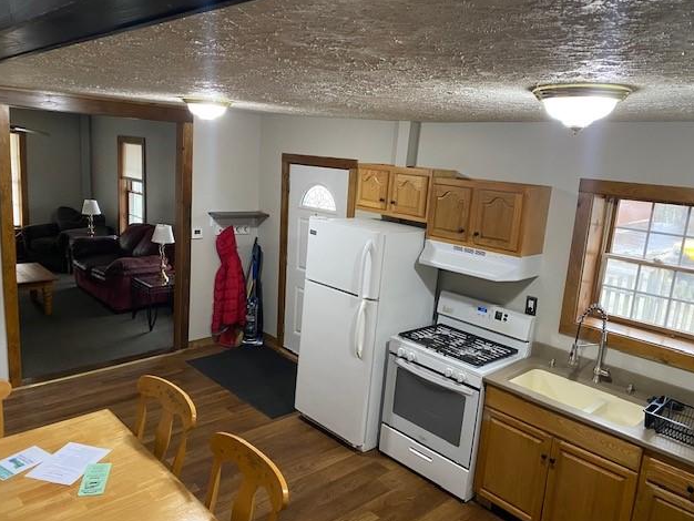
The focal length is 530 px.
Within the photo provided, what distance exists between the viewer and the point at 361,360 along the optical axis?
363 centimetres

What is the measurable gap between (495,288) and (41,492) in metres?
2.82

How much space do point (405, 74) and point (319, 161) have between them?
130 inches

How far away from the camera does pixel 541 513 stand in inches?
116

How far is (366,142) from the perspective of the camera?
14.5ft

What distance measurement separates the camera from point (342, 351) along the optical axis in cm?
376

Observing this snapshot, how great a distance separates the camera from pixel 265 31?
1.05 metres

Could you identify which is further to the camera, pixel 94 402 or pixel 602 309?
pixel 94 402

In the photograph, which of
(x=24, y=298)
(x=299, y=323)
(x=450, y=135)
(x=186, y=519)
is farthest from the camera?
(x=24, y=298)

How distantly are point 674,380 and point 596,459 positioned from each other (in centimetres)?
66

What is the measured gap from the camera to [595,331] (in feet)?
10.5

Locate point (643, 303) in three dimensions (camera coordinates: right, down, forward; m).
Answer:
(1.75, 0.25, 3.15)

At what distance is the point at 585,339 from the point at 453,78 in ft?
7.45

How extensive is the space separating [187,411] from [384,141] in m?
2.75

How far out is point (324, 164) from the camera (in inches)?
187

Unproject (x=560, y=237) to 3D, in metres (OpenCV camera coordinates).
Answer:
(1.33, -0.14, 3.32)

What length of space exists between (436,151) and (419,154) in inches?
6.0

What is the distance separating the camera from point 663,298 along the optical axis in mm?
3056

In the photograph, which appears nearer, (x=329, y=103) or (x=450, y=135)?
(x=329, y=103)

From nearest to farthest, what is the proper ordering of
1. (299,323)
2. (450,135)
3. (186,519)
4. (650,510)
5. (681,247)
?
(186,519) < (650,510) < (681,247) < (450,135) < (299,323)

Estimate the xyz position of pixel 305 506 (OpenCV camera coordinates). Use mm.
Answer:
(-247, 1456, 3148)

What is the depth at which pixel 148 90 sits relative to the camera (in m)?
2.64
